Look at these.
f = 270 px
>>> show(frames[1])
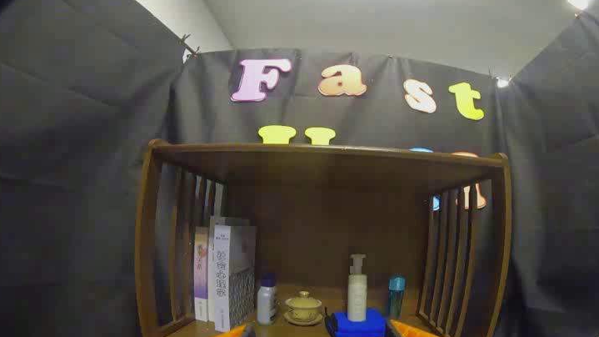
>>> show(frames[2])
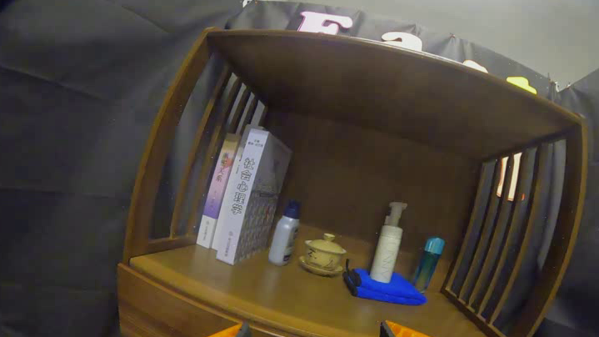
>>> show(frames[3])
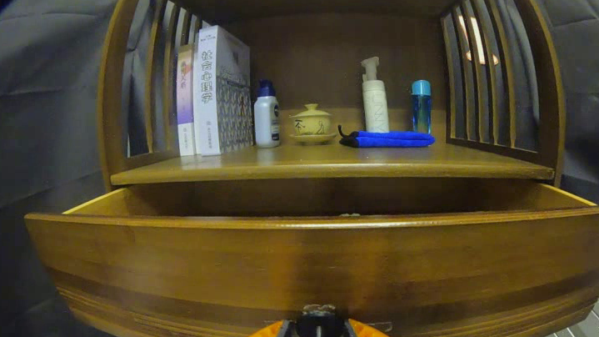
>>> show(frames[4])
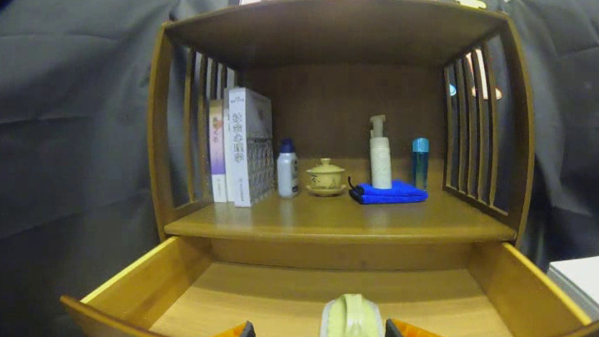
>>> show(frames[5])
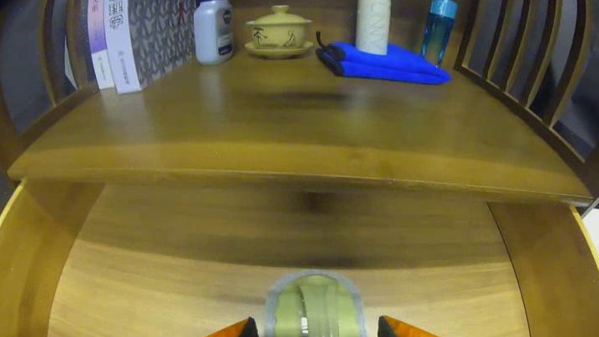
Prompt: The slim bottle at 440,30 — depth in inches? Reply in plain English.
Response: The range from the camera to the slim bottle at 440,30 is 11.1 inches.

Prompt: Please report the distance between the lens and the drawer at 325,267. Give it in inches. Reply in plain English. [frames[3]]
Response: The photo places the drawer at 325,267 at a depth of 5.4 inches.

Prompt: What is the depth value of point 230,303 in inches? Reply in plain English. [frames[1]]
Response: From where the picture was taken, point 230,303 is about 17.6 inches away.

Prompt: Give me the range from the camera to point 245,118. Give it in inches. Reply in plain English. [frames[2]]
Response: Point 245,118 lies at roughly 21.6 inches from the camera.

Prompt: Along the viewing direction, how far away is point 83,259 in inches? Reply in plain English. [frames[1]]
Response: Point 83,259 lies at roughly 26.6 inches from the camera.

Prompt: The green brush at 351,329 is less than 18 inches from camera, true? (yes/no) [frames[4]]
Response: Yes

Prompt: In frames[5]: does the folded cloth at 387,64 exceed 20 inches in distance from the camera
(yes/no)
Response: No

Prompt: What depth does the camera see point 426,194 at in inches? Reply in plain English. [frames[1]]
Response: From the lens, point 426,194 is about 24.8 inches away.

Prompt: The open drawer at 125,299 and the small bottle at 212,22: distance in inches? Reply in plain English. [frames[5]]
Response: From the open drawer at 125,299 to the small bottle at 212,22 it is 13.3 inches.

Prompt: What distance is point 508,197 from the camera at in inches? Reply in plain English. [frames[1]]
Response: Judging by eye, point 508,197 is 12.2 inches from the camera.

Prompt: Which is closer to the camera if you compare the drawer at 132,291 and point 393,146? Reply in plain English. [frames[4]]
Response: Checking the drawer at 132,291 against point 393,146, the one with less depth is the drawer at 132,291.

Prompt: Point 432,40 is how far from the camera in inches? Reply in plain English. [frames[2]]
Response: The estimated depth of point 432,40 from the camera is 47.2 inches.

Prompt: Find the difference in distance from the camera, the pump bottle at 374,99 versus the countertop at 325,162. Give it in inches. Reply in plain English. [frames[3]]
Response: The difference in camera distance, the pump bottle at 374,99 minus the countertop at 325,162, is 7.8 inches.

